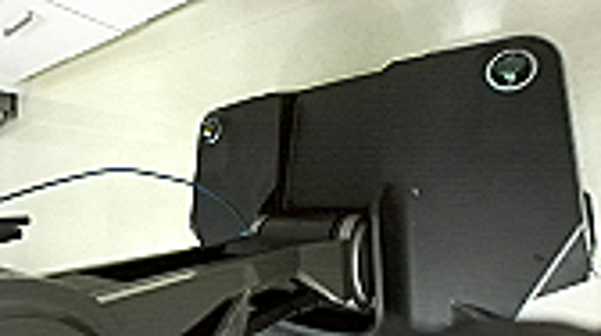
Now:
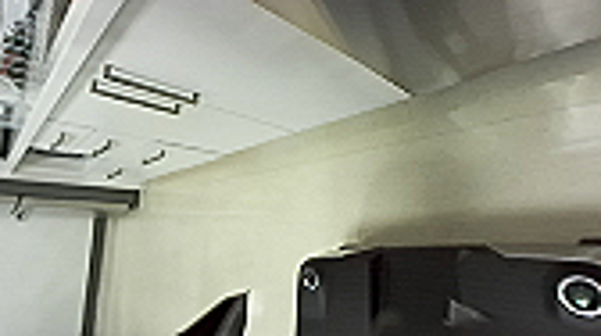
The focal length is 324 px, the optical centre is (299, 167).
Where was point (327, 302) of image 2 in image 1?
[230, 151]
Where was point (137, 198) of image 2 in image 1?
[14, 105]
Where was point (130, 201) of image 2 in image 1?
[5, 108]
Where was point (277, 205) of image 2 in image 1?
[184, 90]
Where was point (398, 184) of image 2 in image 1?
[320, 45]
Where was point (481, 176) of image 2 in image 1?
[407, 25]
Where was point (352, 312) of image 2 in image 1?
[257, 157]
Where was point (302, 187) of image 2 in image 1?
[213, 65]
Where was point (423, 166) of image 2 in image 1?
[348, 21]
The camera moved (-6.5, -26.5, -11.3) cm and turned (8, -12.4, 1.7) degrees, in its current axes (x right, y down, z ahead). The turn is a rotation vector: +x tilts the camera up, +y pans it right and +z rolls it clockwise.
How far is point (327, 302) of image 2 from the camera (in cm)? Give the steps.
In image 1: (230, 151)
Lens distortion: small
With the camera's turn undone = (230, 151) rotated by (-8, 12.4, -1.7) degrees = (301, 197)
Disparity in y = 197 - 302 = -105 px
Pixels from centre = 197 - 167 = 30 px
Depth = (focal length × move down - pixels from centre × move ahead) / disparity = (324 × (-26.5) - 30 × (-11.3)) / (-105) = (-8586 - (-339)) / (-105) = -8247 / (-105) = 78.5 cm
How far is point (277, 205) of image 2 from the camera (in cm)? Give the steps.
In image 1: (184, 90)
Lens distortion: small
With the camera's turn undone = (184, 90) rotated by (-8, 12.4, -1.7) degrees = (259, 142)
Disparity in y = 142 - 205 = -63 px
Pixels from centre = 142 - 167 = -25 px
Depth = (focal length × move down - pixels from centre × move ahead) / disparity = (324 × (-26.5) - (-25) × (-11.3)) / (-63) = (-8586 - 282.5) / (-63) = -8868.5 / (-63) = 140.8 cm
